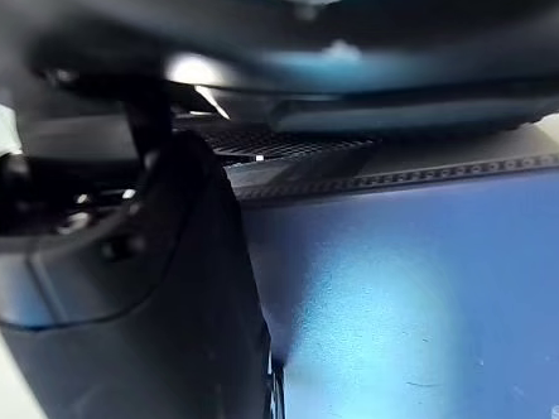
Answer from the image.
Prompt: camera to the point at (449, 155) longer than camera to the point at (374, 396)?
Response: no

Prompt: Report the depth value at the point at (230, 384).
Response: Maybe 0.067 meters.

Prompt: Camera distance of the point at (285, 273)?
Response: 0.083 meters.

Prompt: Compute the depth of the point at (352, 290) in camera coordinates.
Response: Roughly 0.079 meters from the viewpoint.

